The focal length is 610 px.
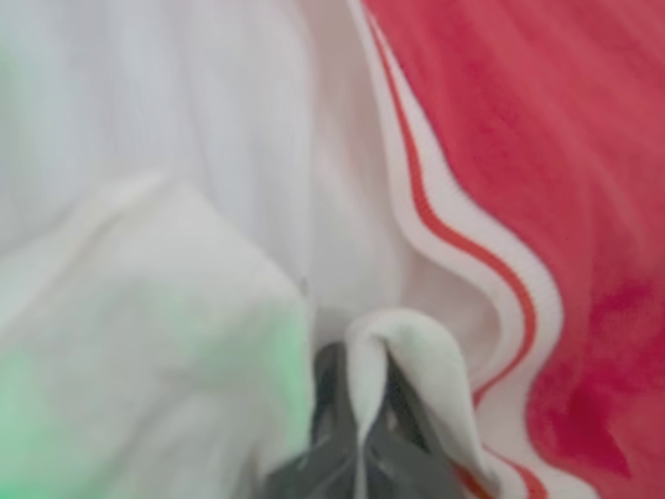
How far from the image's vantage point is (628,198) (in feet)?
0.44

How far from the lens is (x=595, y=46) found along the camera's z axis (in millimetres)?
158

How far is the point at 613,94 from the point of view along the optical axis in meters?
0.15

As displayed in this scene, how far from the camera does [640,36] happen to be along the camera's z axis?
0.18 metres
